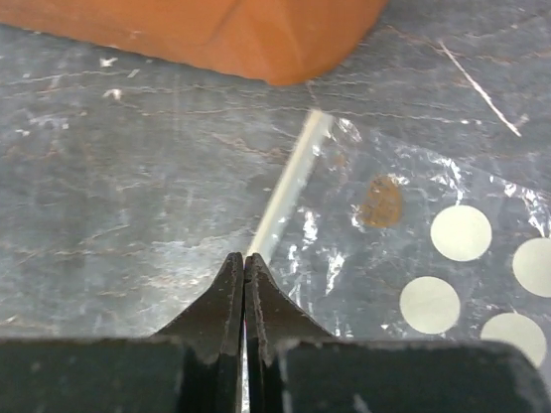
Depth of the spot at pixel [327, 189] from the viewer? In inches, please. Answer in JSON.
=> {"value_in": 9.7}
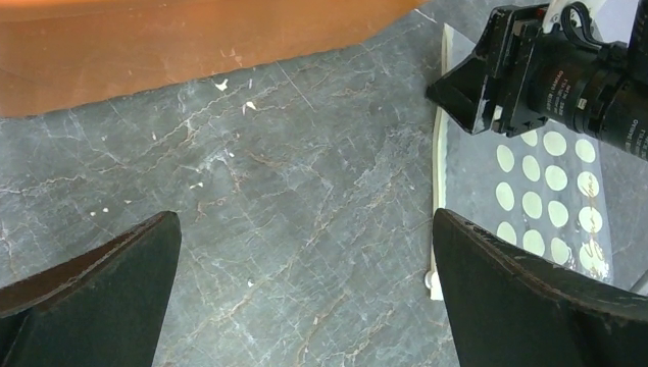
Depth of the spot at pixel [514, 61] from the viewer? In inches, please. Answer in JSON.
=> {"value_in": 12.7}
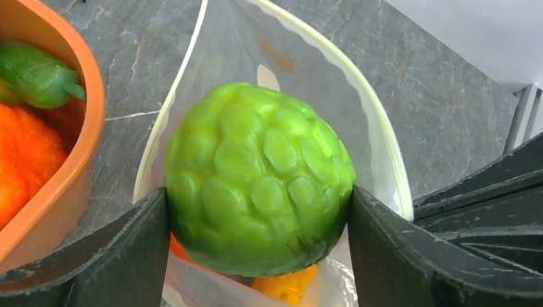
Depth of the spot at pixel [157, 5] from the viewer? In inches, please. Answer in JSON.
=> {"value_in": 17.8}
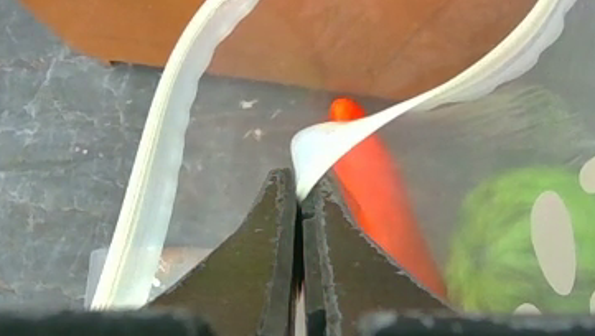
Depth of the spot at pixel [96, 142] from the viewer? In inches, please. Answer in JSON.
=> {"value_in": 19.2}
